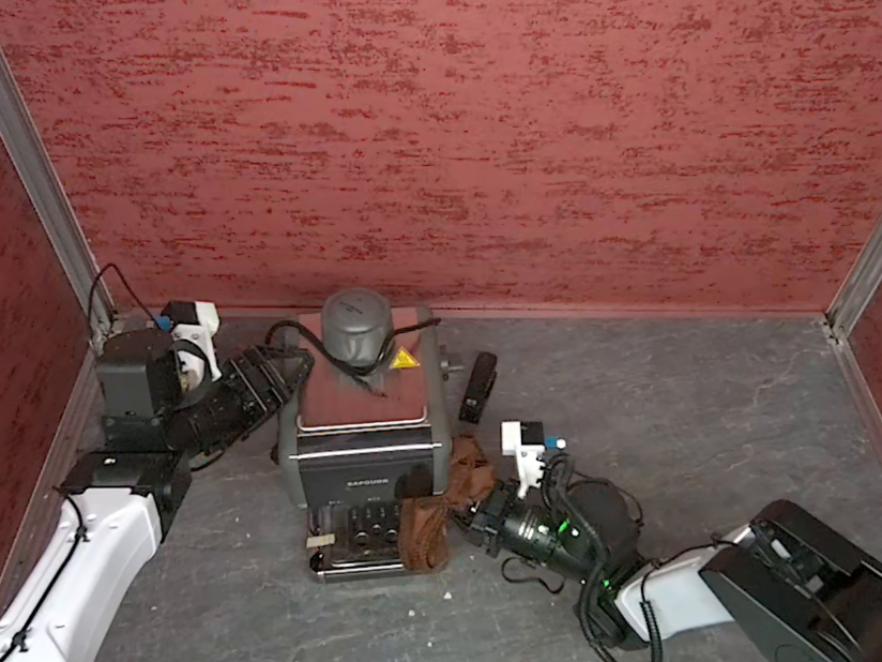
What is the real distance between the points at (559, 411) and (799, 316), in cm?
44.3
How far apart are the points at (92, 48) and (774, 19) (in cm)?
81.0
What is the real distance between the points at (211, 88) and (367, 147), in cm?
20.6
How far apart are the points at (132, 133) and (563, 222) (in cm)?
60.2
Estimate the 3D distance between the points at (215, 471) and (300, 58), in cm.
54.2
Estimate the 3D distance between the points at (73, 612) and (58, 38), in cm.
74.4
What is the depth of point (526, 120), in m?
0.995
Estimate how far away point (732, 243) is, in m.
1.157
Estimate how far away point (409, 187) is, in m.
1.078
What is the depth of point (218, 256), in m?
1.186
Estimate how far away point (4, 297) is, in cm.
100.3
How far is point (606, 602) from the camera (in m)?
0.729
